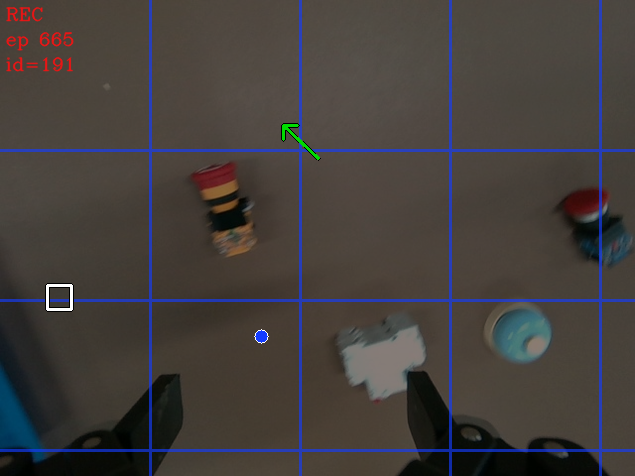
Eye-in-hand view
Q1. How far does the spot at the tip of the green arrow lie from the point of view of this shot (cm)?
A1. ~33.9 centimeters

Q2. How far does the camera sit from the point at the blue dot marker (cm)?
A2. ~38.9 centimeters

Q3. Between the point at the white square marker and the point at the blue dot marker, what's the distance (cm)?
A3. ~19.1 centimeters

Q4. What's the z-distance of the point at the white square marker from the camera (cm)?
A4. ~35.2 centimeters

